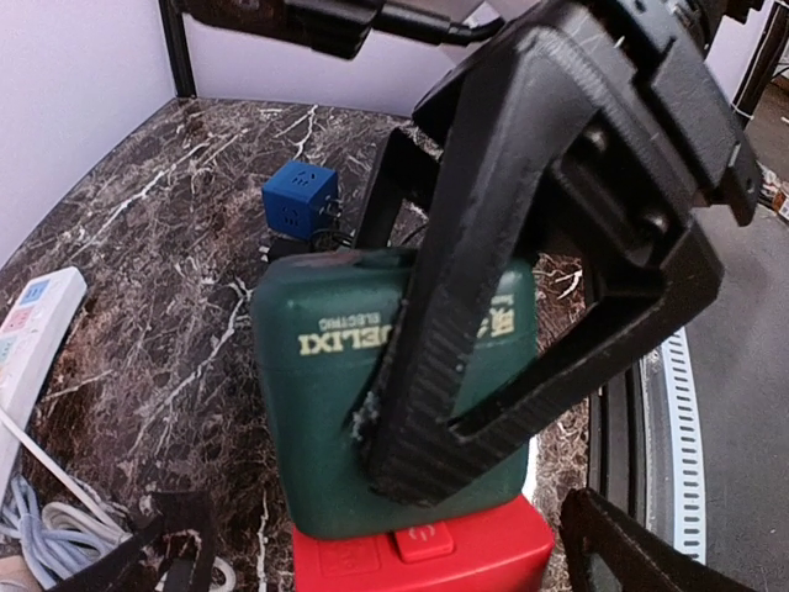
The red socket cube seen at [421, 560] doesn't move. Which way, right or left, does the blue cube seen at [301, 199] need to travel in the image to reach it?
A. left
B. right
B

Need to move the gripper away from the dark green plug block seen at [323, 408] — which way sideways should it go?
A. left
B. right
B

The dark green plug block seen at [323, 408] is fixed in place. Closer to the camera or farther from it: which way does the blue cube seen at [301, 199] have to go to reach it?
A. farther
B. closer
B

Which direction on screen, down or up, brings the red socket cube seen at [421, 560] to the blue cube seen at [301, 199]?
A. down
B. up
B

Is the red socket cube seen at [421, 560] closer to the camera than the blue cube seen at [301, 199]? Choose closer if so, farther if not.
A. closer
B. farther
A

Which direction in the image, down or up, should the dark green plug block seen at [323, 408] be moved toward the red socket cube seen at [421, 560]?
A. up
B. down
B

